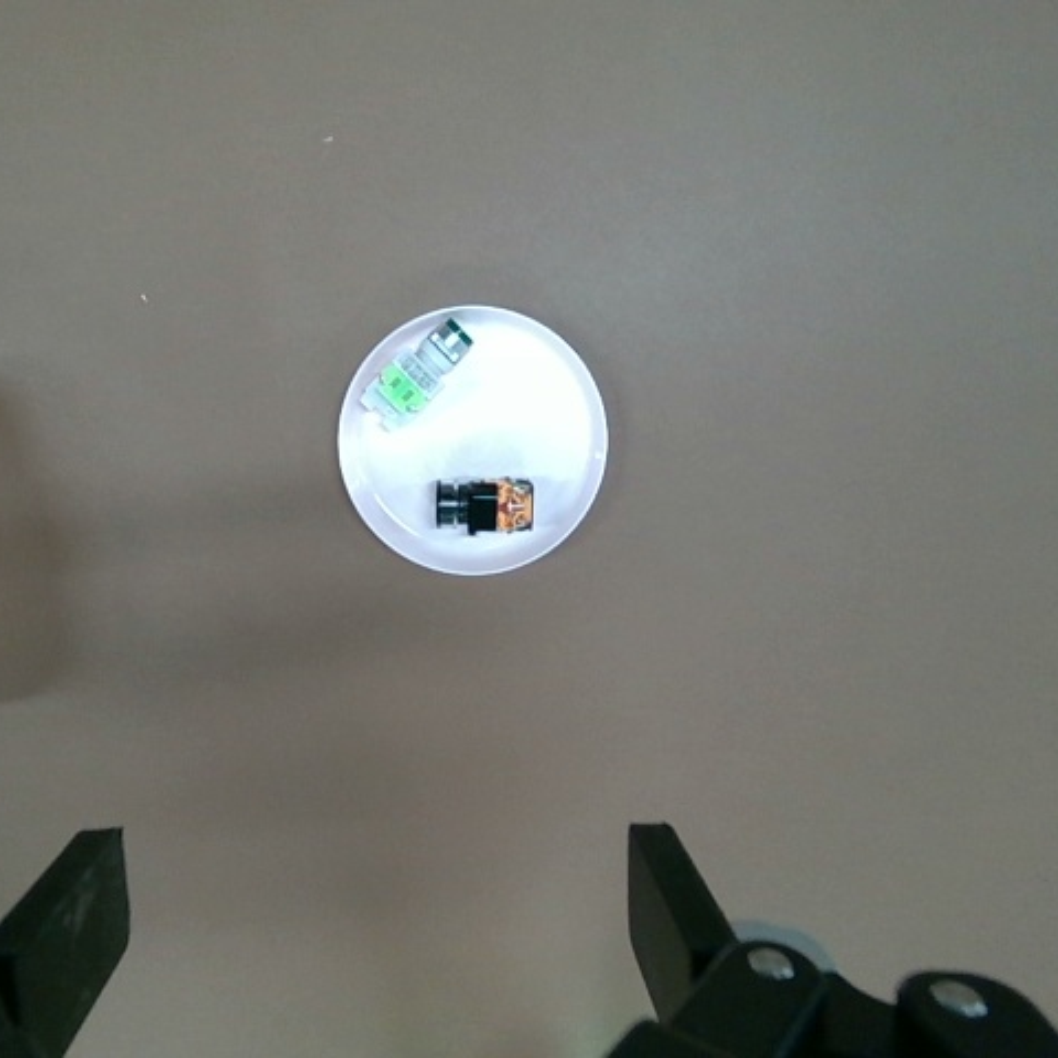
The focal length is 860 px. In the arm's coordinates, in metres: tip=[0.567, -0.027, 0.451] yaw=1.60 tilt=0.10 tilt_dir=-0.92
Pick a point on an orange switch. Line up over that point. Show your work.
Orange switch: pixel (488, 508)
Spot straight below the gripper: (463, 508)
Offset right in the image ≈ 0.018 m
Offset up in the image ≈ 0.000 m
Image right, in the arm's axes = (cos(yaw), sin(yaw)) = (cos(1.60), sin(1.60)) = (-0.029, 1.000)
Image up, in the arm's axes = (-sin(yaw), cos(yaw)) = (-1.000, -0.029)
Move = offset right * image right + offset up * image up = 0.018 * (-0.029, 1.000) + 0.000 * (-1.000, -0.029) = (-0.001, 0.018) m
Goal = tip + move = (0.567, -0.027) + (-0.001, 0.018) = (0.566, -0.009) m
Distance to move = sqrt((-0.001)^2 + 0.018^2) = 0.018 m
Lined up before moving (within 0.02 m)? 0.018 < 0.02, so yes
